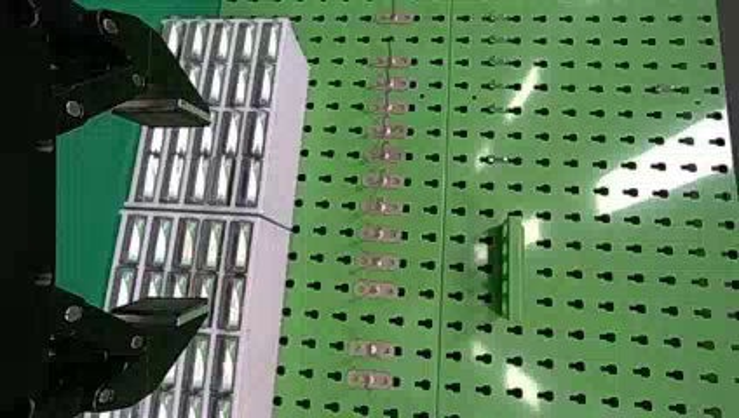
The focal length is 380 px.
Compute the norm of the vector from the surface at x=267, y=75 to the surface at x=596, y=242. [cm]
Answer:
62 cm
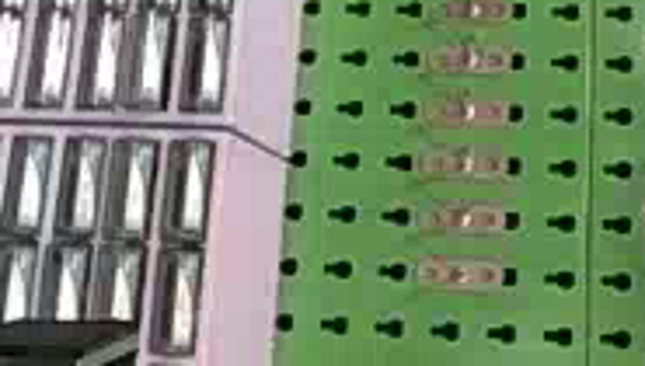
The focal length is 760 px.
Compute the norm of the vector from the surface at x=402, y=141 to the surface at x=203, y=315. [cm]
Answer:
25 cm
